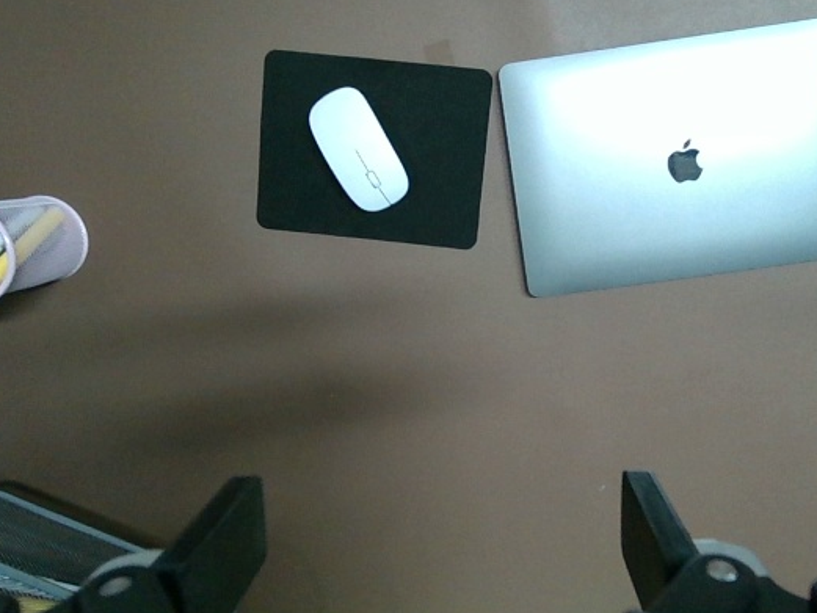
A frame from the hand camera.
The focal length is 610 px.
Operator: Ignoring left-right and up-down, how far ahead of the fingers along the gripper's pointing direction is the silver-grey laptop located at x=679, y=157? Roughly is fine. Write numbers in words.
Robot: Thirty-nine centimetres
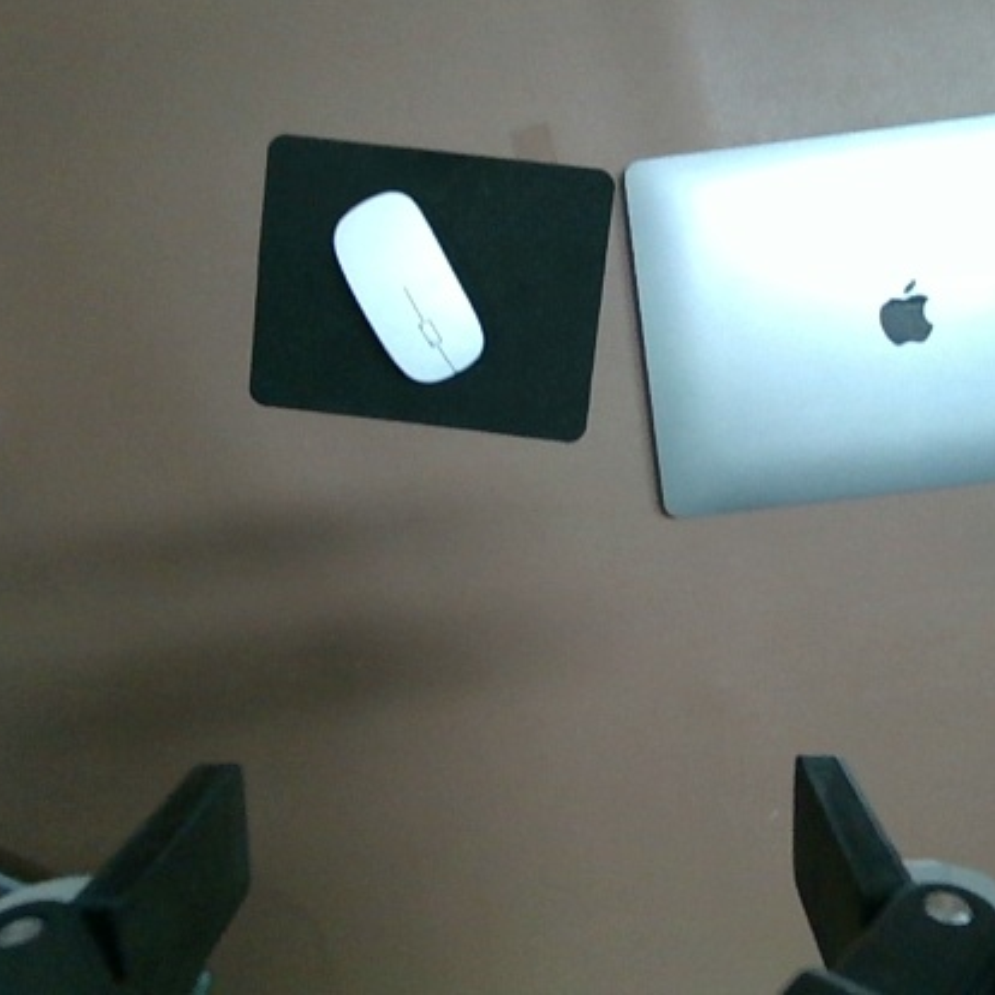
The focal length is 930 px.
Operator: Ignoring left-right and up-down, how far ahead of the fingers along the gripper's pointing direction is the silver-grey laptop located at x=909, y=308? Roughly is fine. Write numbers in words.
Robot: Thirty-nine centimetres
